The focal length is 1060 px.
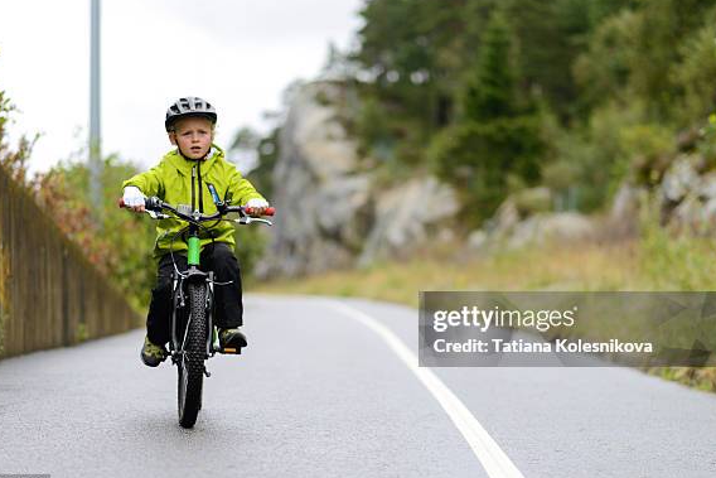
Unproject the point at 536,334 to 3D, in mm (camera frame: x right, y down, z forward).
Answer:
(2519, 1353, 15055)

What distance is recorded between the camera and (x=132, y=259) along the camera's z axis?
18451 millimetres

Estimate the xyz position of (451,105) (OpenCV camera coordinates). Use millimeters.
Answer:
(5891, -8383, 66899)

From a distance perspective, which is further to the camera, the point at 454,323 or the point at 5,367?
the point at 454,323

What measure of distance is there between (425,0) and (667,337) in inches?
2241

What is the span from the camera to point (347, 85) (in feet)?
240

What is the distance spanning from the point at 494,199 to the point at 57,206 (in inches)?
1364

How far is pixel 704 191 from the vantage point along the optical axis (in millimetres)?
20058

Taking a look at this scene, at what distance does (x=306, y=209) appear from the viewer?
230 ft

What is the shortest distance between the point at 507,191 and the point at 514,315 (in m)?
31.6

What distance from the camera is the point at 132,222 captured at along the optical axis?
1852cm

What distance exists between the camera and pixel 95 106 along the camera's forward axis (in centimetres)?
1693

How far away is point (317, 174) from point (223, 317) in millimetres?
61539

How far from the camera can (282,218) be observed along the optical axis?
76.8m

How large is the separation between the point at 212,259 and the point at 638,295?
778 cm

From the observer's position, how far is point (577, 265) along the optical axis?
760 inches

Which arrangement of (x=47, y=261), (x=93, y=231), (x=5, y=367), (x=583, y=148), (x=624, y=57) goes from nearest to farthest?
(x=5, y=367) < (x=47, y=261) < (x=93, y=231) < (x=624, y=57) < (x=583, y=148)

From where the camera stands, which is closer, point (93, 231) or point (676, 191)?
point (93, 231)

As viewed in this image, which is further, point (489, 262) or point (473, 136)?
point (473, 136)

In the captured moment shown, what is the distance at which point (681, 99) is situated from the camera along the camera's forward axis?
3332cm

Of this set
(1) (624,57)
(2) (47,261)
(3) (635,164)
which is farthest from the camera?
(1) (624,57)

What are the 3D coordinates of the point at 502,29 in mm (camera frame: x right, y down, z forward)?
(6403, -9284, 47344)

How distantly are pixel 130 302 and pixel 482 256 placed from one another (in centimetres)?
1552
